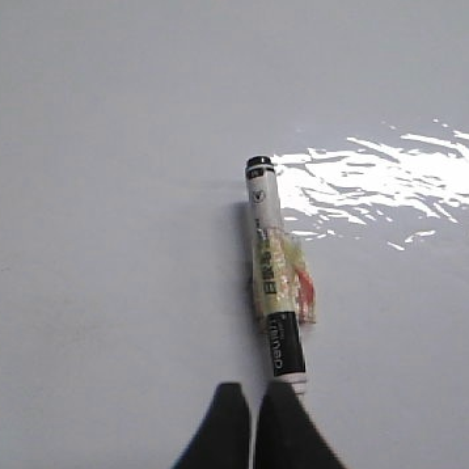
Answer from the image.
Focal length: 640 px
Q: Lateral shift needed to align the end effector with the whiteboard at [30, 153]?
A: 11.6 centimetres left.
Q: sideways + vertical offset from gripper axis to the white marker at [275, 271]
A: 1.3 centimetres right, 4.5 centimetres down.
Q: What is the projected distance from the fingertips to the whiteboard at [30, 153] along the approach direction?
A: About 24.7 centimetres.
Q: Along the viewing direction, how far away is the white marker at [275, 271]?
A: About 29.9 centimetres.
